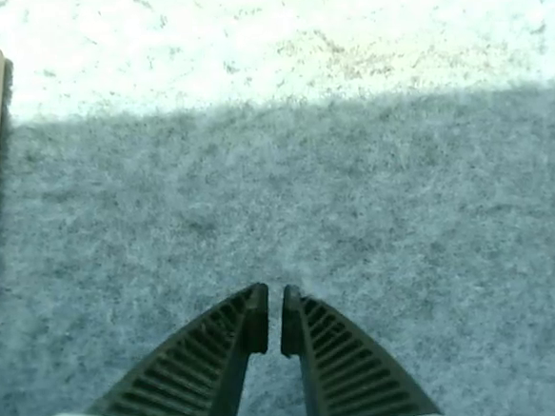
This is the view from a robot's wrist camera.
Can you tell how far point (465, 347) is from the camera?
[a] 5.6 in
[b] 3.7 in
[a]
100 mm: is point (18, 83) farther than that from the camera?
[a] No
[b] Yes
[b]
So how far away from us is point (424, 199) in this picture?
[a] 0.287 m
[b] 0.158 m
[b]
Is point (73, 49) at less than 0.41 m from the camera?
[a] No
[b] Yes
[b]
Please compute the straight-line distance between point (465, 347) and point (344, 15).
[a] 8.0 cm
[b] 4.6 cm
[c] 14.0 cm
[c]
